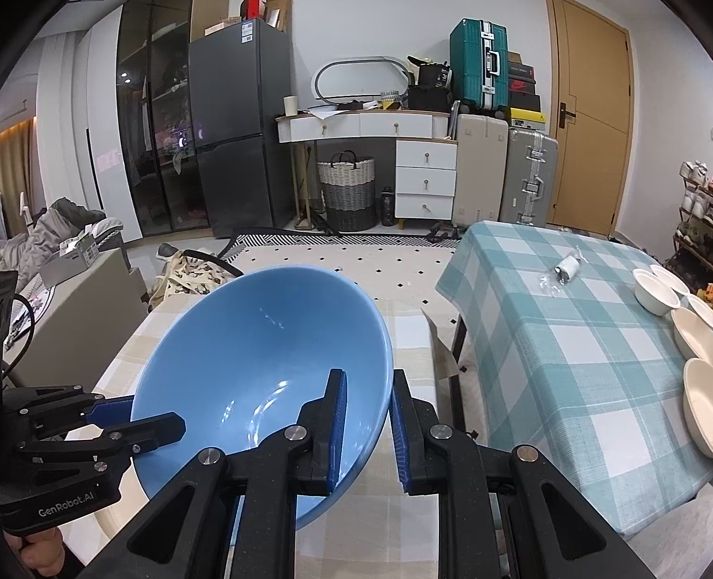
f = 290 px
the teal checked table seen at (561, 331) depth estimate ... 307 millimetres
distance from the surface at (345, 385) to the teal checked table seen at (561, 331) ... 341 millimetres
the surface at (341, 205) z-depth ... 1640 millimetres
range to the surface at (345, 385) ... 113 millimetres
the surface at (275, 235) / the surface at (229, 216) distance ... 364 millimetres
